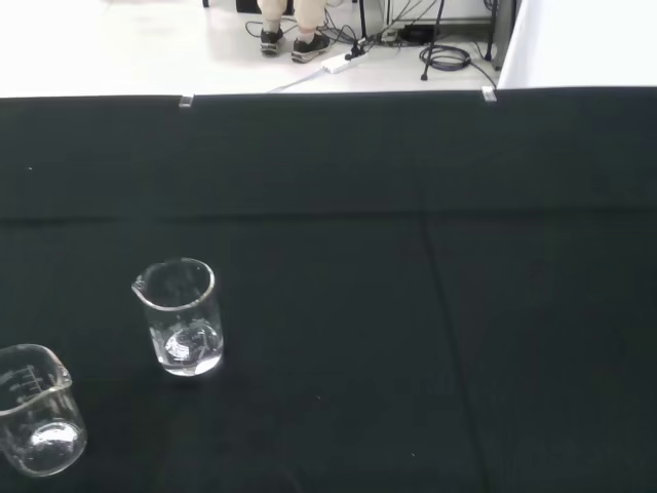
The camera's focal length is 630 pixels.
### quick check: point <252, 439> or point <142, 37> closer to cam?
point <252, 439>

### quick check: point <554, 262> or point <374, 73> closer to cam?
point <554, 262>

### quick check: point <434, 320> or point <204, 21> closer to cam?
point <434, 320>

